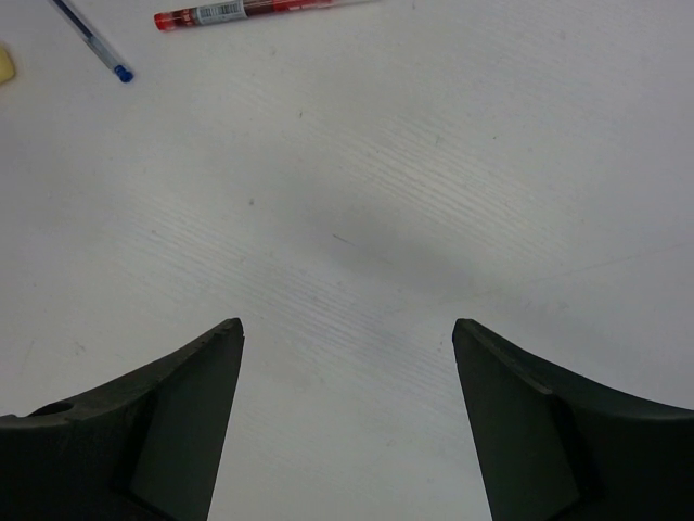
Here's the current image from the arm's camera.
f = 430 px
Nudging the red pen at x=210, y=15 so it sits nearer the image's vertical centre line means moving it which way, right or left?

Right

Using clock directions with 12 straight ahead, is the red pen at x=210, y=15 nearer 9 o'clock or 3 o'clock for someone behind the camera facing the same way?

9 o'clock

